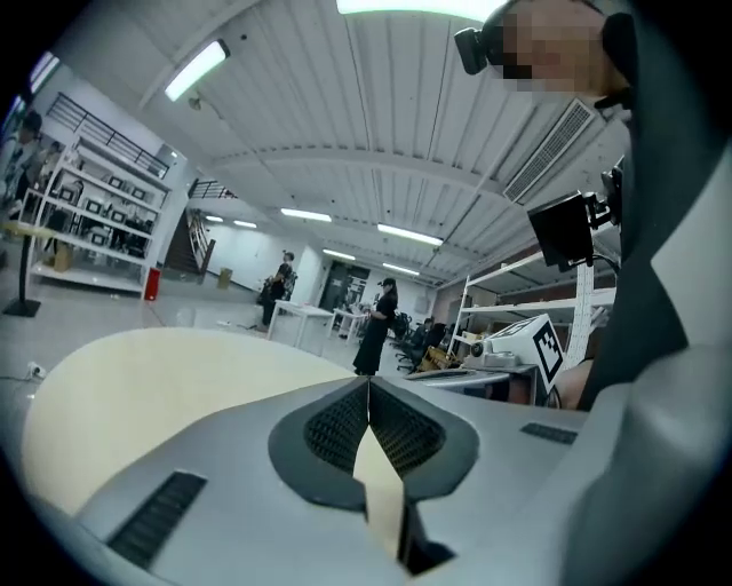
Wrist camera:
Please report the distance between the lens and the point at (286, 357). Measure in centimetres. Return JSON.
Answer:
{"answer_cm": 72.2}
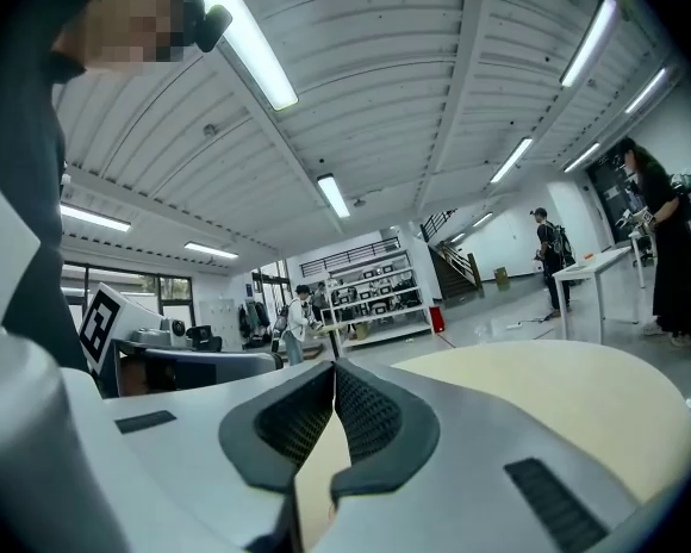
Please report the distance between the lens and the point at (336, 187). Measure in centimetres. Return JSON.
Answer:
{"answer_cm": 221.1}
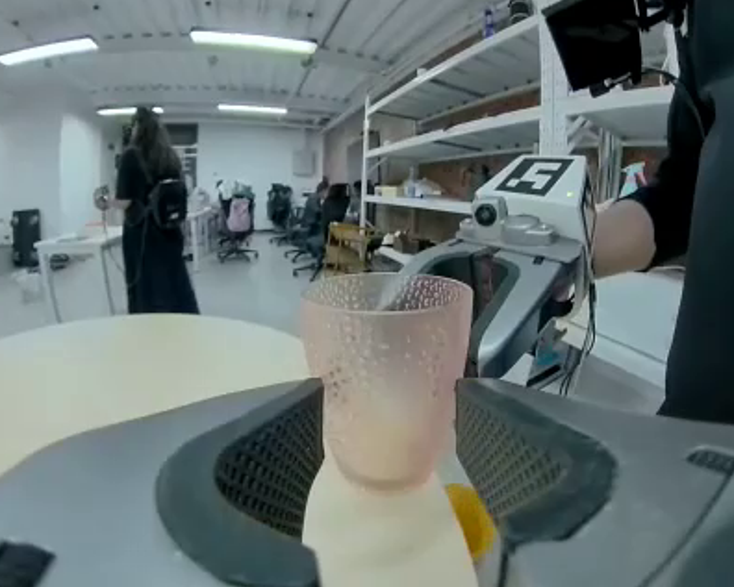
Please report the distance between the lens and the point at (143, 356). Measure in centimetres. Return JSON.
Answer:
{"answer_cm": 50.7}
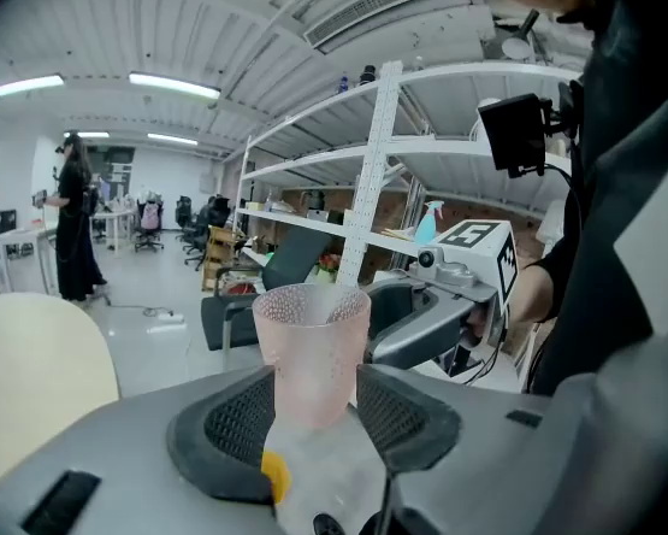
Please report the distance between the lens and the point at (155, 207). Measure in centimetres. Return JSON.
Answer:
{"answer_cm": 234.6}
